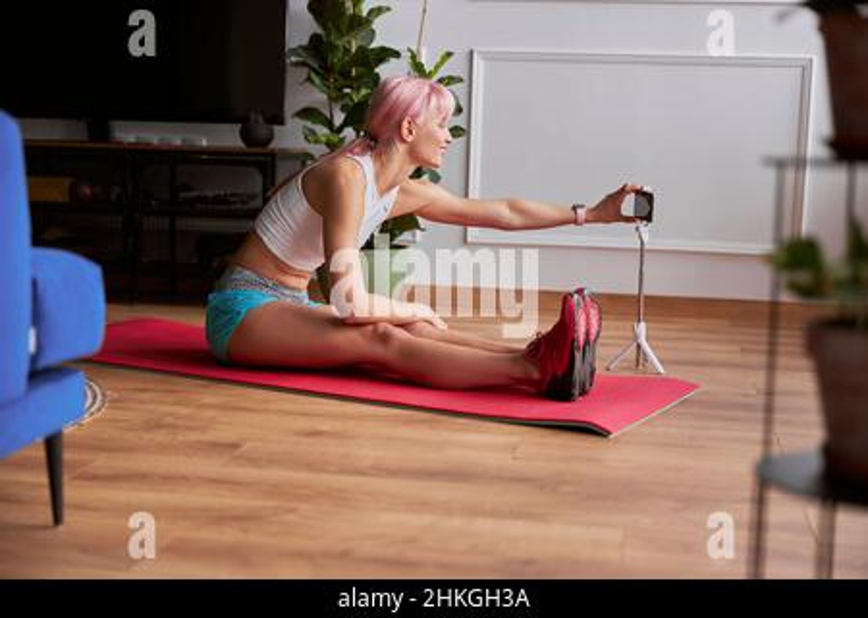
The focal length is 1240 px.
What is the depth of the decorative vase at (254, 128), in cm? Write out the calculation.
Opposite edges: (255, 112), (255, 147)
True span ≈ 13.0 cm
Apparent span = 147 - 112 = 35 px
Distance from the camera = focal length · true span / apparent span = 1240 · 13.0 / 35 = 460.6 cm
